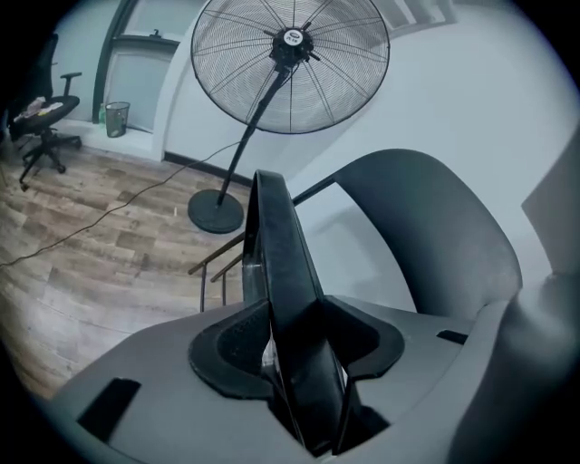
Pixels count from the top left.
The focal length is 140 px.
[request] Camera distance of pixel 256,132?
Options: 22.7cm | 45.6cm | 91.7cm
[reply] 91.7cm
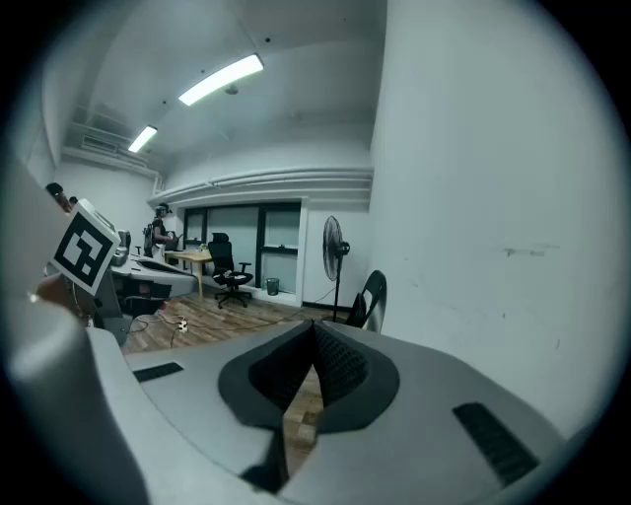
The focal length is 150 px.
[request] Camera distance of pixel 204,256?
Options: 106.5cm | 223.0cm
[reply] 223.0cm
